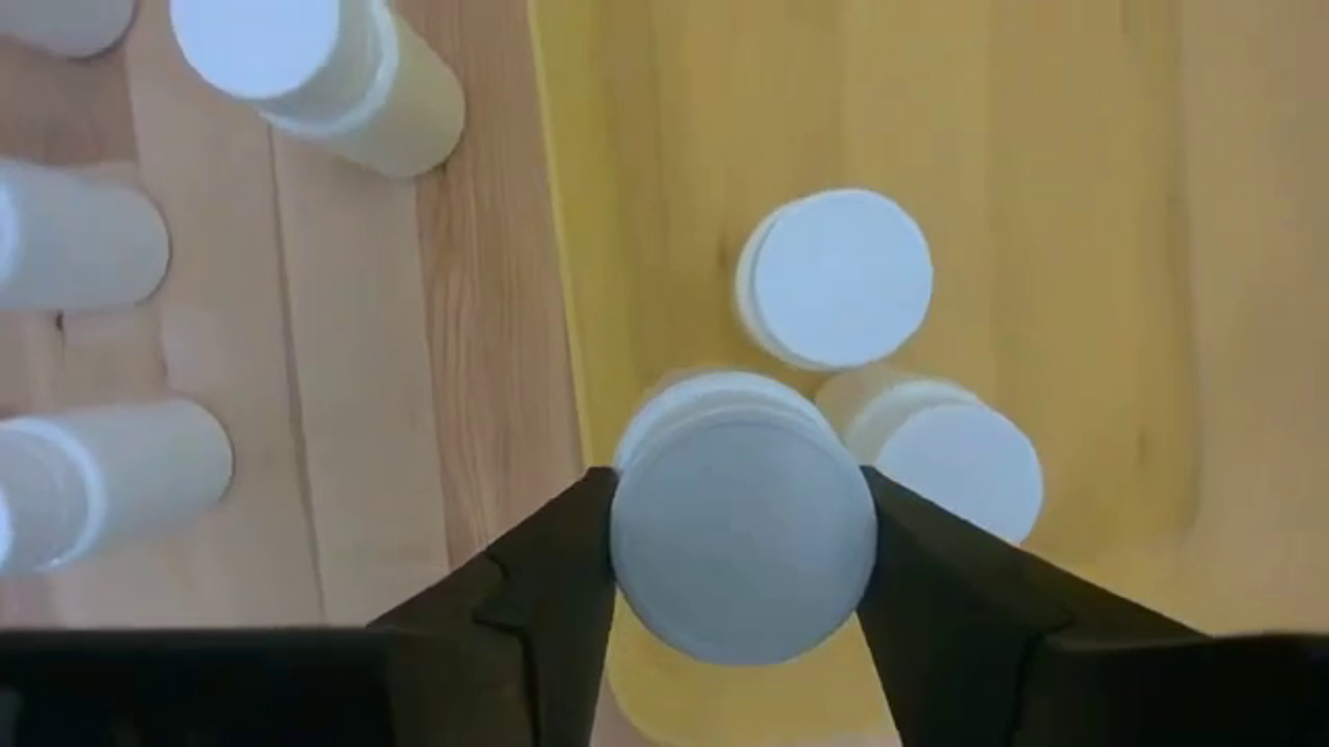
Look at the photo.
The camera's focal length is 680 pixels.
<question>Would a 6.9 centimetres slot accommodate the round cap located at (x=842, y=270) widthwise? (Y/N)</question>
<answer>Y</answer>
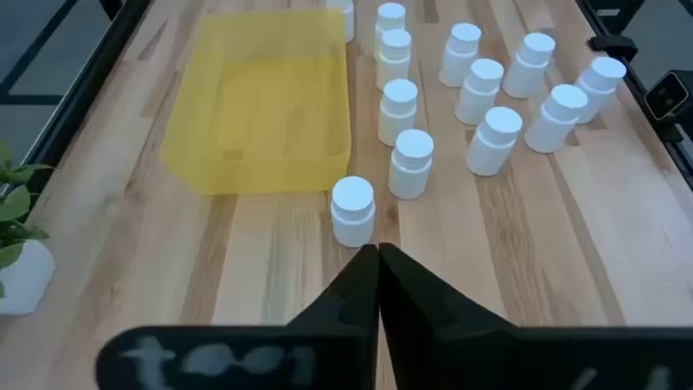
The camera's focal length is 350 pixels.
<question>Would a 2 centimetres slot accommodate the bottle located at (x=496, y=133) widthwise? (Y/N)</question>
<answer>N</answer>
